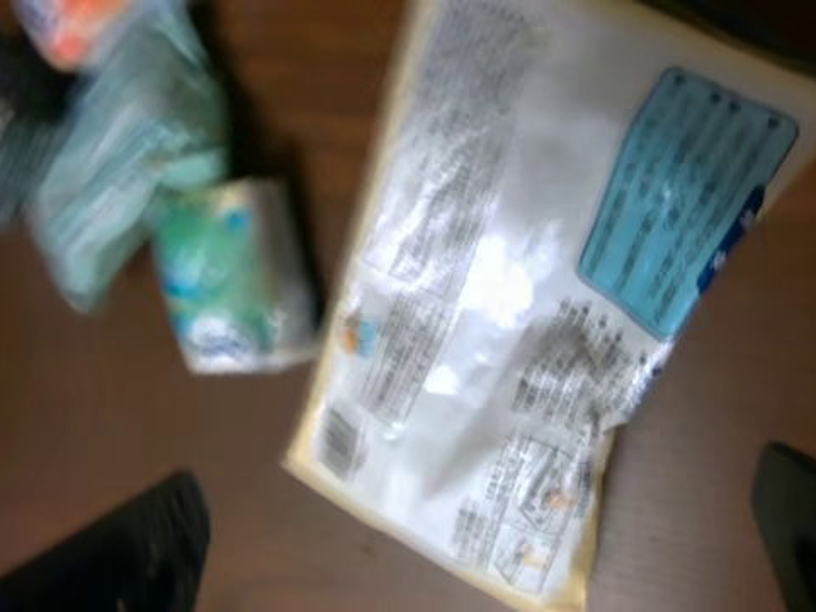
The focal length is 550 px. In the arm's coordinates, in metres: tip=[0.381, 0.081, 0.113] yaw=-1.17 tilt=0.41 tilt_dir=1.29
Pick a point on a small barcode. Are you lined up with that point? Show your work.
Small barcode: pixel (339, 444)
Going straight down, the gripper lands at: (542, 384)
Error right in the picture ≈ -0.075 m
Error up in the picture ≈ -0.034 m
Picture right, in the arm's axes = (cos(yaw), sin(yaw)) = (cos(-1.17), sin(-1.17)) = (0.390, -0.921)
Picture up, in the arm's axes = (-sin(yaw), cos(yaw)) = (0.921, 0.390)
Move = error right × picture right + error up × picture up = -0.075 × (0.390, -0.921) + (-0.034) × (0.921, 0.390) = (-0.061, 0.056) m
Target = tip + move = (0.381, 0.081) + (-0.061, 0.056) = (0.320, 0.137) m
Distance to move = √((-0.061)² + 0.056²) = 0.083 m
Lined up (within 0.02 m)? 0.083 ≥ 0.02, so no
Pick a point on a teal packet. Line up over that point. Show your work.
Teal packet: pixel (225, 240)
Going straight down, the gripper lands at: (542, 384)
Error right in the picture ≈ -0.122 m
Error up in the picture ≈ 0.039 m
Picture right, in the arm's axes = (cos(yaw), sin(yaw)) = (cos(-1.17), sin(-1.17)) = (0.390, -0.921)
Picture up, in the arm's axes = (-sin(yaw), cos(yaw)) = (0.921, 0.390)
Move = error right × picture right + error up × picture up = -0.122 × (0.390, -0.921) + 0.039 × (0.921, 0.390) = (-0.012, 0.128) m
Target = tip + move = (0.381, 0.081) + (-0.012, 0.128) = (0.369, 0.209) m
Distance to move = √((-0.012)² + 0.128²) = 0.129 m
Lined up to begin with (within 0.02 m)? 0.129 ≥ 0.02, so no
